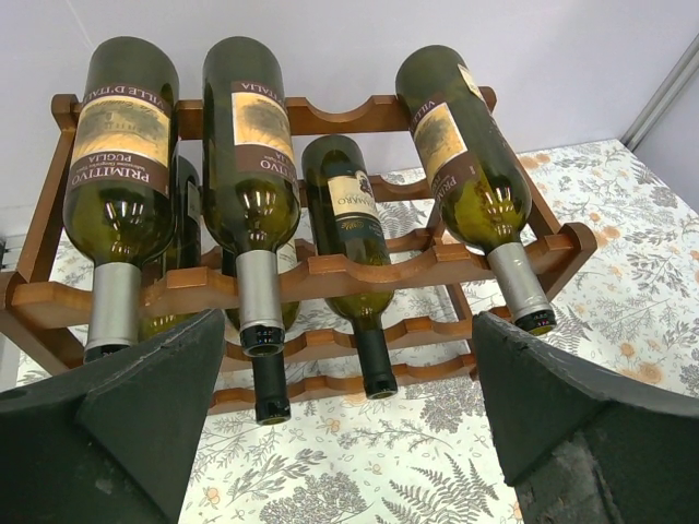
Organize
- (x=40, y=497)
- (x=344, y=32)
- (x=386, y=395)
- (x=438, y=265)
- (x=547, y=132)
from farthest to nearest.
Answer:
(x=547, y=132) > (x=344, y=32) > (x=386, y=395) > (x=438, y=265) > (x=40, y=497)

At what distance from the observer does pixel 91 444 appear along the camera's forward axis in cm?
7.4

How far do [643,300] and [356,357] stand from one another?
461 millimetres

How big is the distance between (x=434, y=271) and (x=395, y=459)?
0.853ft

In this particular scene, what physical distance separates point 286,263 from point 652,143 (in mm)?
874

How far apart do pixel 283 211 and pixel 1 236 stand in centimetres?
55.3

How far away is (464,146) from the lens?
347 mm

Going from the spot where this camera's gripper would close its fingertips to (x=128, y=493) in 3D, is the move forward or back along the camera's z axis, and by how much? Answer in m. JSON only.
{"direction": "back", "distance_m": 0.062}

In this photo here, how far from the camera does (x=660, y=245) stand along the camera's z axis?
727mm

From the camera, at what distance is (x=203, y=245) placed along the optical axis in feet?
1.493

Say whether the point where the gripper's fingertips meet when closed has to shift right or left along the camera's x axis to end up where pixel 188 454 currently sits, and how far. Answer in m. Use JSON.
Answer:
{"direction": "left", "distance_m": 0.044}

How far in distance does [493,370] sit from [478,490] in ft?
1.354

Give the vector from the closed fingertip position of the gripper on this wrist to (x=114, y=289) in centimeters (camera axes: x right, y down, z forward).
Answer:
(-15.0, -0.4, 12.2)

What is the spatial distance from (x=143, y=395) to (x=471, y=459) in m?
0.475

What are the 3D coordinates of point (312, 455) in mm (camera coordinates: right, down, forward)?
(-42, 211, 471)

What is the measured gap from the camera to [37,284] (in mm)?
271

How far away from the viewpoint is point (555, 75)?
715 millimetres

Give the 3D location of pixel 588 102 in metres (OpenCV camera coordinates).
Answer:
(0.447, -0.309, 0.794)

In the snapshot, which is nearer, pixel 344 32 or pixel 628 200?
pixel 344 32

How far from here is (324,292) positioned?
32.3cm

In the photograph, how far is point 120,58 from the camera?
348mm

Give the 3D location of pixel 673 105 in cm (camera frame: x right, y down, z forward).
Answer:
(63.2, -31.5, 82.6)

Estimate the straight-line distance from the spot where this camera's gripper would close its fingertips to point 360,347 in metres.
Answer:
0.250

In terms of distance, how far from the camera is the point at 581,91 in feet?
2.506

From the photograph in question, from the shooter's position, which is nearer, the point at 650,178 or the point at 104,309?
the point at 104,309

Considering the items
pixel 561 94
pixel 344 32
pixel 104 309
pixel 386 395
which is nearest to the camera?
pixel 104 309

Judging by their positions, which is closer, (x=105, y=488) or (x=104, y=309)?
(x=105, y=488)
